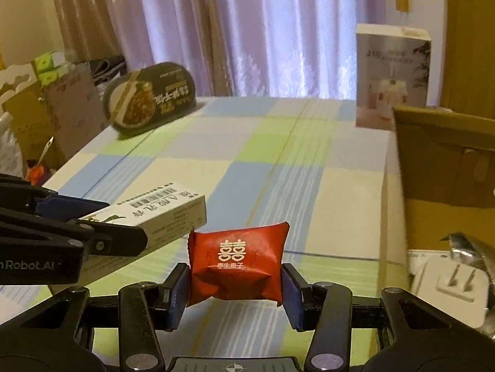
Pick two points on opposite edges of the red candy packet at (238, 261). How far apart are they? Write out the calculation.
Actual size ≈ 3.3 cm
Endpoints: (238, 229), (240, 299)
Apparent size = √((240 - 238)² + (299 - 229)²) = 70 px
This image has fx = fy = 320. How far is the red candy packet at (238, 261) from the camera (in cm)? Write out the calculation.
Distance from the camera = focal length × actual size / apparent size = 320 × 3.3 / 70 = 15.1 cm
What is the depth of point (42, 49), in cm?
138.0
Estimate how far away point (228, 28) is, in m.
1.255
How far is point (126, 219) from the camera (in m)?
0.193
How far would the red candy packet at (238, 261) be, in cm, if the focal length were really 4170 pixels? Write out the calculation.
Distance from the camera = focal length × actual size / apparent size = 4170 × 3.3 / 70 = 196.6 cm
